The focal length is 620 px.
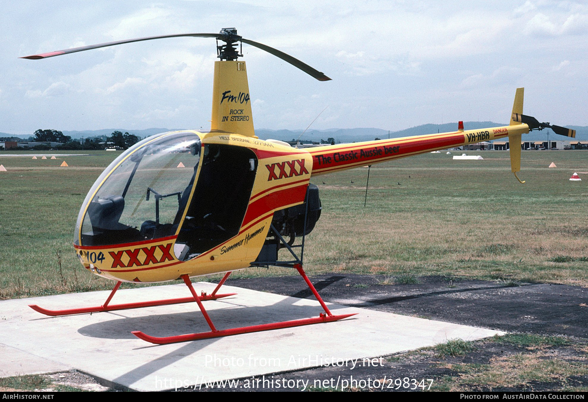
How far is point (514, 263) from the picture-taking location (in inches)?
495

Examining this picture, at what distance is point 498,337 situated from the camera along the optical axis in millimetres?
7293

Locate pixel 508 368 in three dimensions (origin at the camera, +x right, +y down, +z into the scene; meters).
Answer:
(2.12, 1.66, 6.14)

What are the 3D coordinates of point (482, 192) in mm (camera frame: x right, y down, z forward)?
(10013, -447, 32906)

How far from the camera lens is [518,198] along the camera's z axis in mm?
28891

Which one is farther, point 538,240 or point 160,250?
point 538,240

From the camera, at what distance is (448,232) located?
57.9ft

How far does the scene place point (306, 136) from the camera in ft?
32.3

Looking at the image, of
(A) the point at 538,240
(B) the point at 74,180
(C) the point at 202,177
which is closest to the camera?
(C) the point at 202,177

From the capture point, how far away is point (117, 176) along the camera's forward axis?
749 cm

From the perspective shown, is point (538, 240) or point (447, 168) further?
point (447, 168)

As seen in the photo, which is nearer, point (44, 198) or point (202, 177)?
point (202, 177)

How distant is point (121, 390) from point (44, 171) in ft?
180

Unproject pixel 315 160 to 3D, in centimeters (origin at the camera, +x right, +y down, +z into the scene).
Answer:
(32, -60, 906)

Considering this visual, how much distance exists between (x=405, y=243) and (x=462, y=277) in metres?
4.55

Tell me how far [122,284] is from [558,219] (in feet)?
49.1

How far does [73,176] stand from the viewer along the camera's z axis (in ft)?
157

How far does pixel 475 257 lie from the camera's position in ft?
44.4

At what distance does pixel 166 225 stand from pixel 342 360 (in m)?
2.69

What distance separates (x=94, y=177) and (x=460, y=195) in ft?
93.1

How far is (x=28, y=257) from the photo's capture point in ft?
44.7

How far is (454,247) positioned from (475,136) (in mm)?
4158

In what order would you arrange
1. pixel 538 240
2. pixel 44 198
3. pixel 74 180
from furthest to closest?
pixel 74 180, pixel 44 198, pixel 538 240
